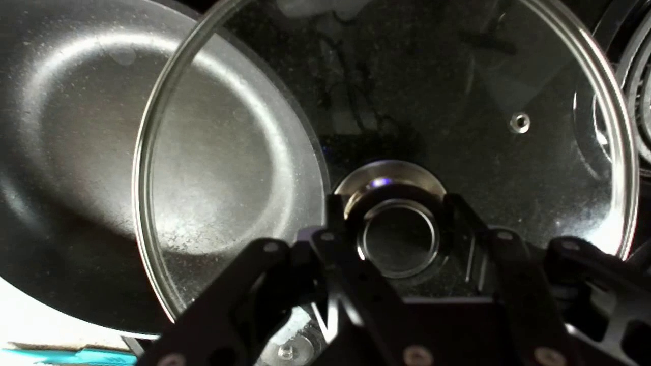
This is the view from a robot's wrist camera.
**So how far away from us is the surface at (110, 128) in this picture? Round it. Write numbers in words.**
Eleven inches

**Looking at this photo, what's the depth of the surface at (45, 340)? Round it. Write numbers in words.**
Nineteen inches

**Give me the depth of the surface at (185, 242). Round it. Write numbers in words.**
Thirteen inches

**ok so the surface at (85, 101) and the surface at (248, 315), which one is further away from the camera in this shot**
The surface at (85, 101)

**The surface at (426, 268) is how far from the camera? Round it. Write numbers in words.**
Six inches

